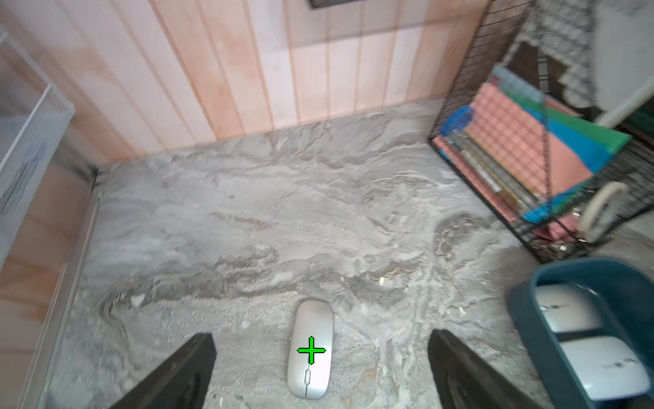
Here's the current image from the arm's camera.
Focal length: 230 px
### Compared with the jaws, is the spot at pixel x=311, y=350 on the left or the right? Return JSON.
{"result": "left"}

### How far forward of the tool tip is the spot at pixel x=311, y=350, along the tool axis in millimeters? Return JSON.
{"result_mm": 126}

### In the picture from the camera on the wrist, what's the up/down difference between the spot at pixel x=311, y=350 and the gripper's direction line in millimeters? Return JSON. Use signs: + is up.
{"up_mm": -200}

